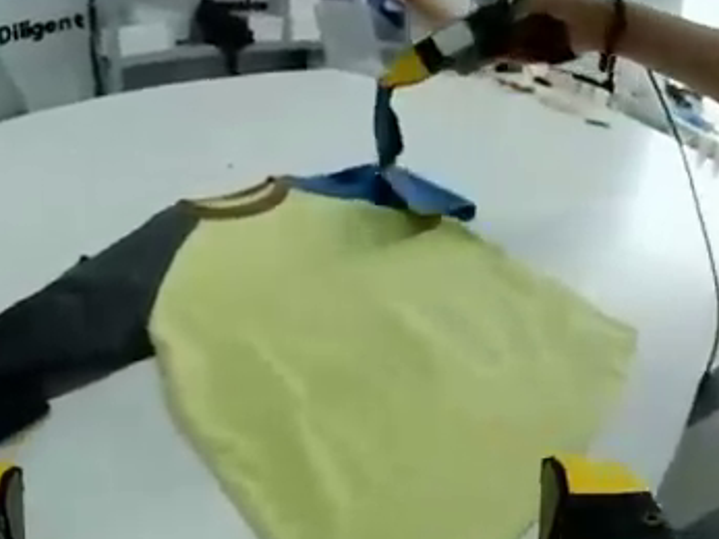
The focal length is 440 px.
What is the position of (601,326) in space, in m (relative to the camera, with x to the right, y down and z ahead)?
(0.236, 0.053, 0.376)

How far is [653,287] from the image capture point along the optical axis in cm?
45.4

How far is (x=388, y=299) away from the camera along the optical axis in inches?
14.33

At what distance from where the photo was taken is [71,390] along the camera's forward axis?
0.238 m

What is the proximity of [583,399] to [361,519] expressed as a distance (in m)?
0.197

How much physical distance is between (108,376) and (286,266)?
18.0 centimetres

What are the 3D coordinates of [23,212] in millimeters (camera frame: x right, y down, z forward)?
(-394, -70, 409)

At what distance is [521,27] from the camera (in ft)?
1.012

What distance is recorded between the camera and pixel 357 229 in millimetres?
450

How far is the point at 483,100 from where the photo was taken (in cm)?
118.6

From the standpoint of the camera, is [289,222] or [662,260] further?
[662,260]

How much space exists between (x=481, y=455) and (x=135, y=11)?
7.844 feet

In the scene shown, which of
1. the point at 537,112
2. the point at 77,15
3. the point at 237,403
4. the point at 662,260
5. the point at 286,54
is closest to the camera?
the point at 237,403

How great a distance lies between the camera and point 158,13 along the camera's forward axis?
6.055 ft

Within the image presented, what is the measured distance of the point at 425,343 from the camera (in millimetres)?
328

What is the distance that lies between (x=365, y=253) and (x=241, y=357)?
17.1 cm

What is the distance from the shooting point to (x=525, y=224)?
525 mm

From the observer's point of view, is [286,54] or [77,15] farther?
[286,54]

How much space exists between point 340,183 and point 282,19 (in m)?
2.217

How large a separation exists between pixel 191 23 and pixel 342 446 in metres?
2.623

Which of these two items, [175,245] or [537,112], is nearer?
[175,245]

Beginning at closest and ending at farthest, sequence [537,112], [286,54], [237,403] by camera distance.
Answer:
1. [237,403]
2. [537,112]
3. [286,54]

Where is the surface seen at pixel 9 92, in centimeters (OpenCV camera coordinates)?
(-152.1, -81.6, 138.1)
